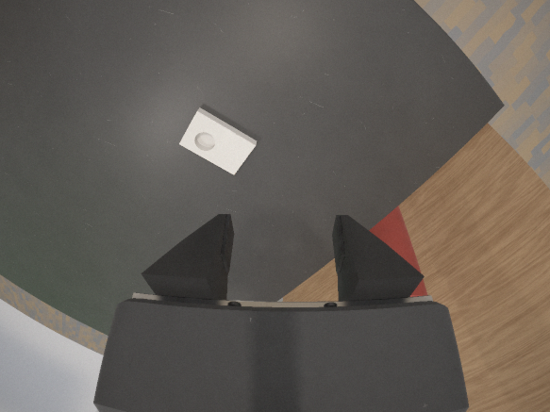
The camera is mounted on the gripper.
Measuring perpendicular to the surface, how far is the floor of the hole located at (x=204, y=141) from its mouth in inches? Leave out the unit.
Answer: 0.3
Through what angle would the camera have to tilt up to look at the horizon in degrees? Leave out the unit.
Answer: 49
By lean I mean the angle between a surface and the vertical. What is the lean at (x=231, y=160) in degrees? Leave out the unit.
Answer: 90
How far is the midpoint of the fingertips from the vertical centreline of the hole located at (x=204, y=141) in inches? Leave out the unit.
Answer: 3.4
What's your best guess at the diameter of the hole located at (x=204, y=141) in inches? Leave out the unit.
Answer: 0.8
